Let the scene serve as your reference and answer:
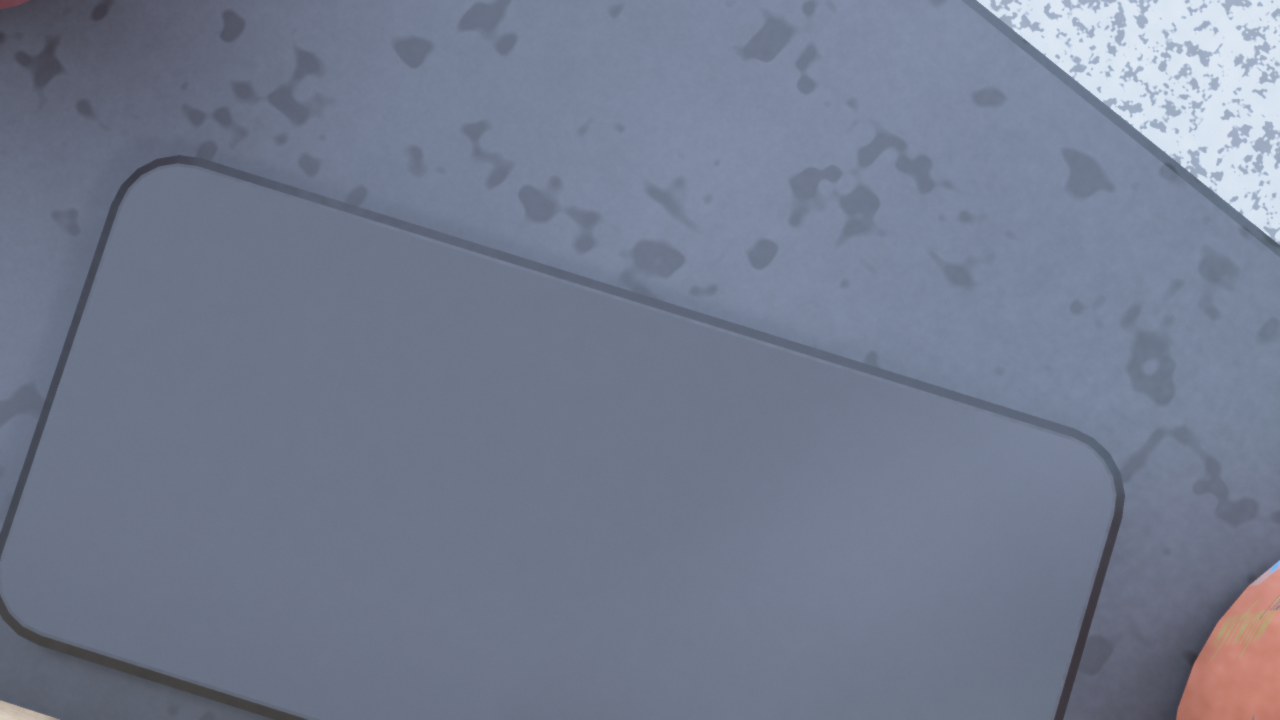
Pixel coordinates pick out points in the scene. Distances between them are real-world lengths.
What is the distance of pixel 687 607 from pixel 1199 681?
0.07 m

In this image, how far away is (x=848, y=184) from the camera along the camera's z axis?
0.45 m

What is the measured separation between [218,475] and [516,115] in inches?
2.74

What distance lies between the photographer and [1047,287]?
44.4 cm

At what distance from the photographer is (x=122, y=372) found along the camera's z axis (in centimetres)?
43.3

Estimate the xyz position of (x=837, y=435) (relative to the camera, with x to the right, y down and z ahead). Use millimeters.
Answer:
(29, 11, 433)

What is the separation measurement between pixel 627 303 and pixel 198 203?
0.06 m

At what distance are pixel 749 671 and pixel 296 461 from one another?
0.07 meters

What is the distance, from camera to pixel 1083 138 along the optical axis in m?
0.45

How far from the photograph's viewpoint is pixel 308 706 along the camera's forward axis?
0.43 meters

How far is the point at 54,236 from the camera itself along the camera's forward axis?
44.4 centimetres

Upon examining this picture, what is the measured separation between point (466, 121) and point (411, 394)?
43 mm

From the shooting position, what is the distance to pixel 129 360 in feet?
1.42

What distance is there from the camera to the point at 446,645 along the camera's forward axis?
42.9cm

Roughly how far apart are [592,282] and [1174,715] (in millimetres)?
106

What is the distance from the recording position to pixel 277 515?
431mm

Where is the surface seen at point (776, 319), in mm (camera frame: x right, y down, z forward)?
(20, -6, 443)

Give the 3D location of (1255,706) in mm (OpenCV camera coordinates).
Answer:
(78, 44, 378)
